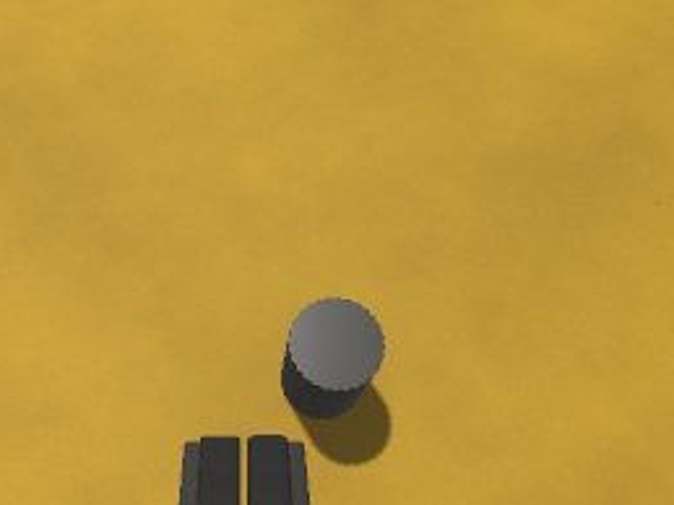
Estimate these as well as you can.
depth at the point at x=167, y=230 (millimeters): 187
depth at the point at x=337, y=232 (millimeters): 192
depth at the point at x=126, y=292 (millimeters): 179
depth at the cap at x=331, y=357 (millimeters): 148
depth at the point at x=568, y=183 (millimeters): 205
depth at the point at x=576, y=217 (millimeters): 201
